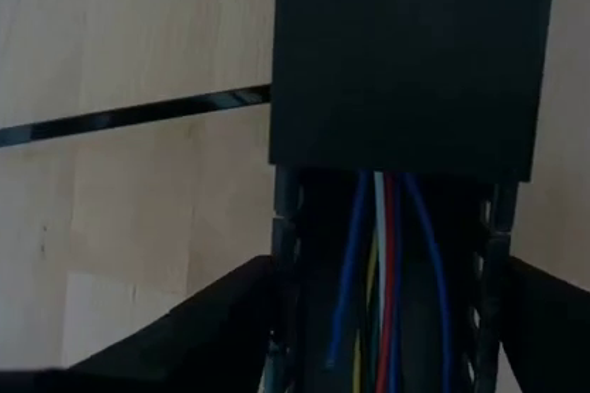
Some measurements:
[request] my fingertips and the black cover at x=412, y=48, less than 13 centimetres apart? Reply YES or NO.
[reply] YES
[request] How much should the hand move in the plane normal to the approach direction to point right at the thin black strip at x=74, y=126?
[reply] 9.7 centimetres left / 2.6 centimetres up
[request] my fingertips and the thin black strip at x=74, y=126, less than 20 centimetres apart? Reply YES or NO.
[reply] YES
